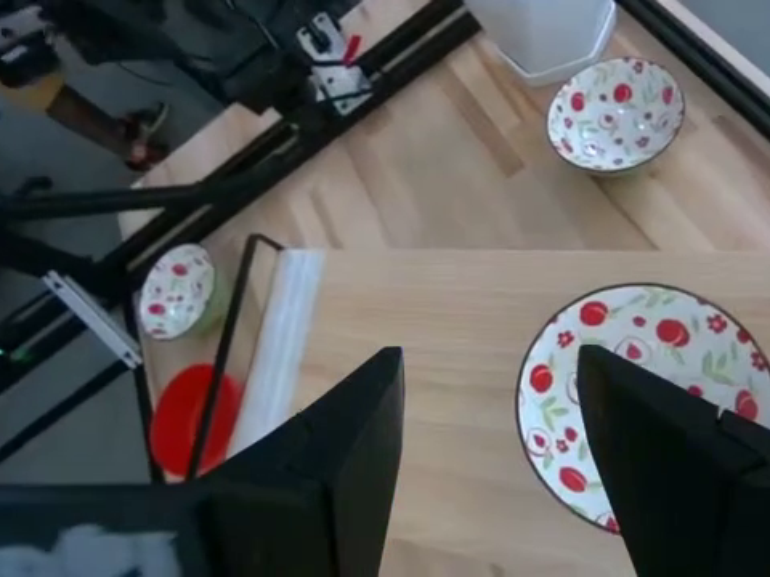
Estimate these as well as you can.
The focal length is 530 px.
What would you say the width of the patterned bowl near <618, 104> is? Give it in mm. Roughly 119 mm.
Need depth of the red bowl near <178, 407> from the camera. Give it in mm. Roughly 586 mm.
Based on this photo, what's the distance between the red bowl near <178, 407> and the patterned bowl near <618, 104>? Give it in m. Roughly 0.572 m.
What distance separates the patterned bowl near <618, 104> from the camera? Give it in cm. Roughly 51.4 cm.
